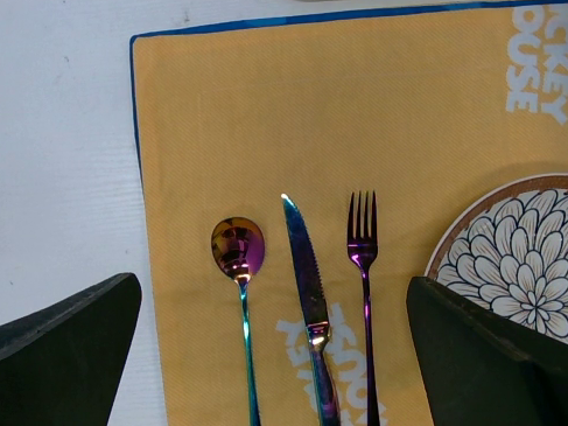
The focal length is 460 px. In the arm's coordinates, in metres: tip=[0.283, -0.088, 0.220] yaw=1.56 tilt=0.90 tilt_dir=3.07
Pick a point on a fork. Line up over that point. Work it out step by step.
Fork: at (360, 236)
Where the gripper would land: (264, 258)
Offset right in the picture ≈ 0.075 m
Offset up in the picture ≈ 0.017 m
Picture right, in the arm's axes = (cos(yaw), sin(yaw)) = (cos(1.56), sin(1.56)) = (0.011, 1.000)
Picture up, in the arm's axes = (-sin(yaw), cos(yaw)) = (-1.000, 0.011)
Move = offset right * picture right + offset up * picture up = 0.075 * (0.011, 1.000) + 0.017 * (-1.000, 0.011) = (-0.016, 0.075) m
Target = tip + move = (0.283, -0.088) + (-0.016, 0.075) = (0.267, -0.013) m
Length of the move = sqrt((-0.016)^2 + 0.075^2) = 0.077 m
Lined up to begin with (within 0.02 m)? 0.077 >= 0.02, so no
